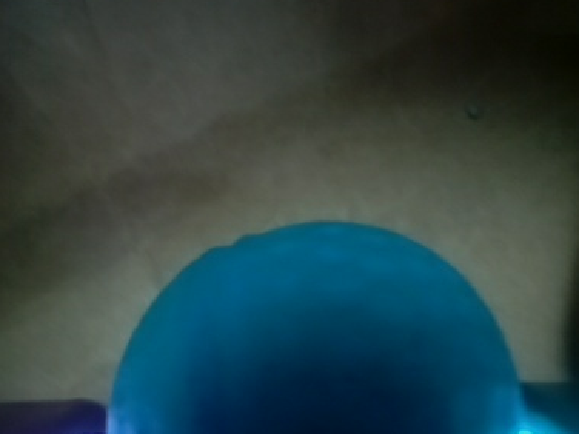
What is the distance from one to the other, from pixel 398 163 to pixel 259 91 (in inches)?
0.85

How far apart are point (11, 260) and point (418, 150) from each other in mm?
57

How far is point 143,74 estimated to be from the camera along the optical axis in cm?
6.7

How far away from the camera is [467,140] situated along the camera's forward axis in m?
0.074

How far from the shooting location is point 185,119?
6.7cm

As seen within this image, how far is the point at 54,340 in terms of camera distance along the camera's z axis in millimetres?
62

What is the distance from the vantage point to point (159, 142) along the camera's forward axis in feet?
0.216

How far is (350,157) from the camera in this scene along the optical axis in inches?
2.81

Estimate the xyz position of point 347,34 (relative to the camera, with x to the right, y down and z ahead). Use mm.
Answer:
(8, -25, 71)

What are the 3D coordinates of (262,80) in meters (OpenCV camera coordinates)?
(-0.004, -0.018, 0.068)

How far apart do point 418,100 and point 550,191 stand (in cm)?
2.3

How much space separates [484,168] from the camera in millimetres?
74

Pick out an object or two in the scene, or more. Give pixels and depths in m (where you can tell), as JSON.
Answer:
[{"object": "blue ball", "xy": [314, 419]}, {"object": "crumpled bag wall", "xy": [274, 111], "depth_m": 0.069}]

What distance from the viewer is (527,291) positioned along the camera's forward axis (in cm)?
6.9
